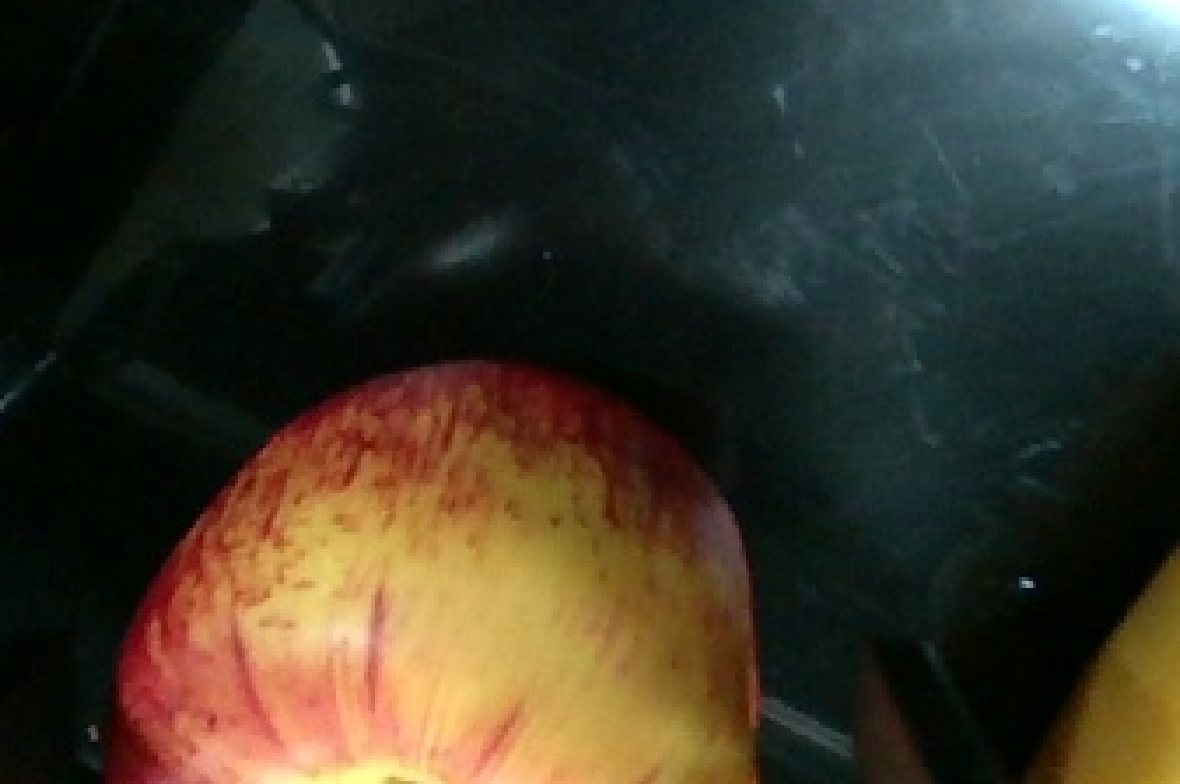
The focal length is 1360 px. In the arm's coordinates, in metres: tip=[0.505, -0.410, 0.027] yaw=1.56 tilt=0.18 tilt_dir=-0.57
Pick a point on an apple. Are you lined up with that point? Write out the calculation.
Apple: pixel (435, 701)
Going straight down, the gripper lands at: (465, 720)
Offset right in the image ≈ 0.005 m (as if seen from straight overhead; perspective puts the point's pixel left of the landing spot)
Offset up in the image ≈ 0.027 m
Image right, in the arm's axes = (cos(yaw), sin(yaw)) = (cos(1.56), sin(1.56)) = (0.011, 1.000)
Image up, in the arm's axes = (-sin(yaw), cos(yaw)) = (-1.000, 0.011)
Move = offset right * image right + offset up * image up = 0.005 * (0.011, 1.000) + 0.027 * (-1.000, 0.011) = (-0.027, 0.005) m
Goal = tip + move = (0.505, -0.410) + (-0.027, 0.005) = (0.478, -0.405) m
Distance to move = sqrt((-0.027)^2 + 0.005^2) = 0.027 m
Lined up (within 0.02 m)? 0.027 >= 0.02, so no
